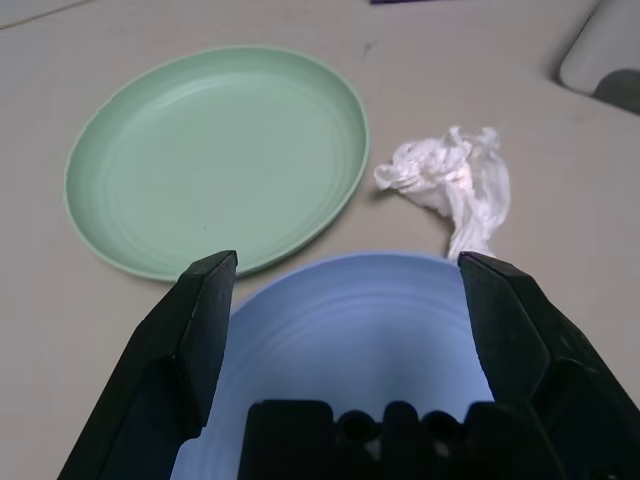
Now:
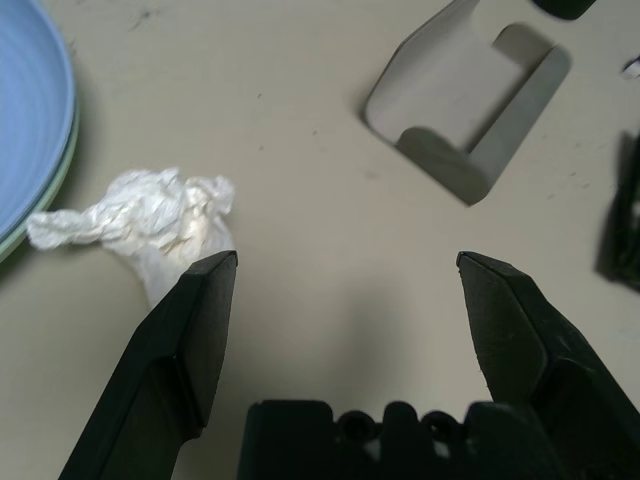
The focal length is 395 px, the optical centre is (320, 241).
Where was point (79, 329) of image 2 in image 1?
[398, 245]
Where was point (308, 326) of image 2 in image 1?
[559, 232]
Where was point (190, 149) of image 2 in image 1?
[430, 126]
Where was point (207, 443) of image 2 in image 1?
hidden
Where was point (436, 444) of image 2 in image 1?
on the gripper
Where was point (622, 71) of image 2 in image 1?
out of view
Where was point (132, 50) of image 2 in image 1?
[369, 71]
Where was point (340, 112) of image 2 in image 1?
[536, 79]
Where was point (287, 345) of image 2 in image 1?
[546, 246]
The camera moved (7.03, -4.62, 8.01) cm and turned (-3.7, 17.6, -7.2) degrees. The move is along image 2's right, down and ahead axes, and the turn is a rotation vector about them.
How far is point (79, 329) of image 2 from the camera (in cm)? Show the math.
Same point in image 1: (398, 245)
Lens distortion: small
Without the rotation = (398, 245) rotated by (3.7, -17.6, 7.2) degrees = (276, 221)
Parallax in x = 276 − 79 = 197 px
Pixels from centre = 276 − 320 = -44 px
Depth = (focal length × move right − pixels from centre × move ahead) / parallax = (395 × 7.03 − (-44) × 8.01) / 197 = (2776.85 − (-352.44)) / 197 = 3129.29 / 197 = 15.9 cm
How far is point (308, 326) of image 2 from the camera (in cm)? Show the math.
Same point in image 1: (559, 232)
Lens distortion: small
Without the rotation = (559, 232) rotated by (3.7, -17.6, 7.2) degrees = (417, 228)
Parallax in x = 417 − 308 = 109 px
Pixels from centre = 417 − 320 = 97 px
Depth = (focal length × move right − pixels from centre × move ahead) / parallax = (395 × 7.03 − 97 × 8.01) / 109 = (2776.85 − 776.97) / 109 = 1999.88 / 109 = 18.3 cm
